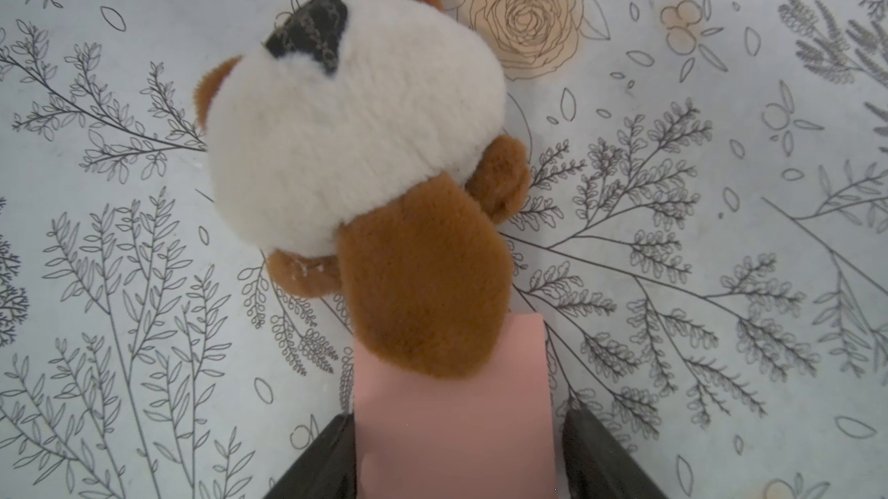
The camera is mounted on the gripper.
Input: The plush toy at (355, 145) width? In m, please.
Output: 0.070 metres.
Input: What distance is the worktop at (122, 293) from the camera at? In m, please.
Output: 0.103 metres.
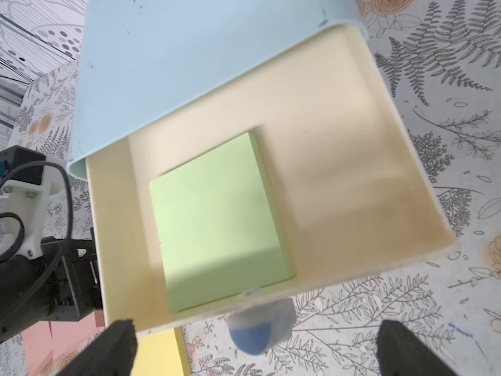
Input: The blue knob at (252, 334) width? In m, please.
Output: 0.018 metres.
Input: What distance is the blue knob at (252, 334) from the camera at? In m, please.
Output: 0.121 metres.
